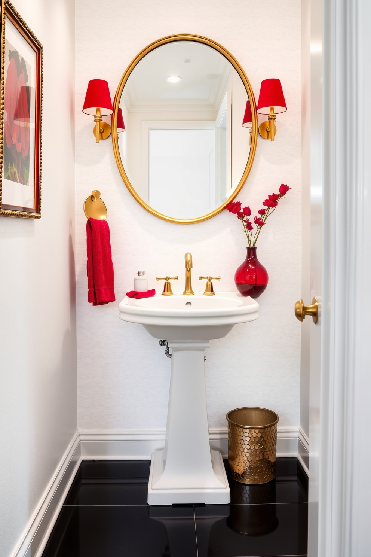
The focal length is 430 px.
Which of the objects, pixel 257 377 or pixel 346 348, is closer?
pixel 346 348

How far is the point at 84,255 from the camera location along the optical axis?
83.5 inches

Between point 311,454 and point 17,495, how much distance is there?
91cm

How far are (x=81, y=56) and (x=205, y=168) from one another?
31.2 inches

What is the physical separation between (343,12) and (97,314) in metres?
1.71

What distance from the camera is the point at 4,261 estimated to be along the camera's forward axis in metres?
1.21

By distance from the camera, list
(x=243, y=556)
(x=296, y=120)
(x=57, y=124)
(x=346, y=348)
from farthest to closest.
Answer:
1. (x=296, y=120)
2. (x=57, y=124)
3. (x=243, y=556)
4. (x=346, y=348)

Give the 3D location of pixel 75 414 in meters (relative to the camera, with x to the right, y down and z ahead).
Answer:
(-0.53, 0.66, 2.11)

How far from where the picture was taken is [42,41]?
1.54 metres

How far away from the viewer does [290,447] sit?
2180 mm

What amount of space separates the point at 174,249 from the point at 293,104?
907 millimetres

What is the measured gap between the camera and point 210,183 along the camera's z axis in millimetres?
2100

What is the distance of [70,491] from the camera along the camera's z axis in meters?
1.86

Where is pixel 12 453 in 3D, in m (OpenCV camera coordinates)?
(-0.50, 0.51, 1.27)

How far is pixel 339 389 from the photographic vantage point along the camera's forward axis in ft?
2.38

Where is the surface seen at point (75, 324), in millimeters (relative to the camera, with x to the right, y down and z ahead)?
(-536, 224, 2121)

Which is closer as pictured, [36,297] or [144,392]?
[36,297]

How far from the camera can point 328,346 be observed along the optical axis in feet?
2.45

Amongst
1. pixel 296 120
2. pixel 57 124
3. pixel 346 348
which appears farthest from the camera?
pixel 296 120

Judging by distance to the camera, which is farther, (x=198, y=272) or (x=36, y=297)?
(x=198, y=272)

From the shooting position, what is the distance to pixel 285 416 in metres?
2.20

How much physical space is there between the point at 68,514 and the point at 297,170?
181 centimetres

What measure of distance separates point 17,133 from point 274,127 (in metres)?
1.24
